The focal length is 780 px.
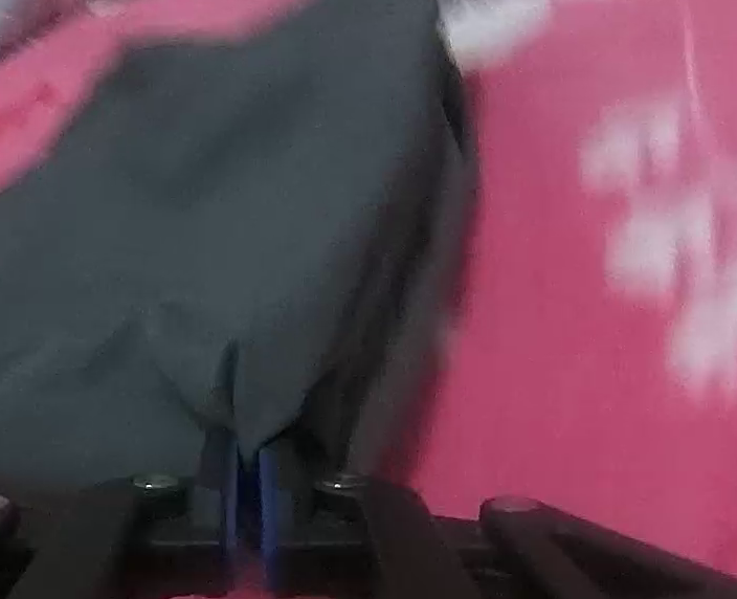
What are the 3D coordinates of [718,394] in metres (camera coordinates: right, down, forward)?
(0.085, 0.023, 0.173)

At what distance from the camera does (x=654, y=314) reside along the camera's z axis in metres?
0.199

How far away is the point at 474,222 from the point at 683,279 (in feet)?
0.257

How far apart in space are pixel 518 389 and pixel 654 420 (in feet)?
0.126

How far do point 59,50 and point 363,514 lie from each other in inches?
28.50

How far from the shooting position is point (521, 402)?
19.7cm

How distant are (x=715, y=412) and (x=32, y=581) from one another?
154 mm

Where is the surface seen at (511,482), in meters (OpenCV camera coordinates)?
(0.035, 0.043, 0.180)

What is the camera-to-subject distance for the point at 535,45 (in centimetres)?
33.8

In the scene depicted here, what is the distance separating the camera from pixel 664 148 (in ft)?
0.815

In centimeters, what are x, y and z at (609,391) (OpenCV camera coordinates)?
(6.1, 2.3, 18.8)

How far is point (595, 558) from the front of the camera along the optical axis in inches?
3.11

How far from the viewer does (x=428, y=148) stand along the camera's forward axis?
249 millimetres

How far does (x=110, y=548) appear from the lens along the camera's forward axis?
0.073 meters

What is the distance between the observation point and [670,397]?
0.179m

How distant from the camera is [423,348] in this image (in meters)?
0.218

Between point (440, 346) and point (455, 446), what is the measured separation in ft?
0.120

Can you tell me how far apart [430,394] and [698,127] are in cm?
13.4
